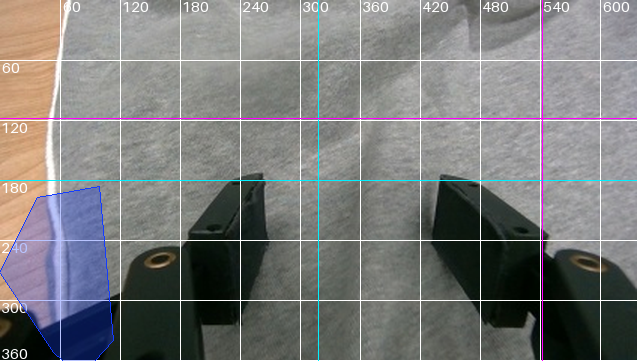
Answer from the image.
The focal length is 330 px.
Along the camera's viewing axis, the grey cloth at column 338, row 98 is 13.6cm out.
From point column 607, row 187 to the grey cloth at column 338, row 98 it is 10.5cm.
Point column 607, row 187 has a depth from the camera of 11.8cm.
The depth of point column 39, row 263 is 10.4cm.
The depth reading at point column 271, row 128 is 13.1cm.
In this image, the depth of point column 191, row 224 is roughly 10.3cm.
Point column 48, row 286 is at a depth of 10.0cm.
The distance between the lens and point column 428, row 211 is 9.7cm.
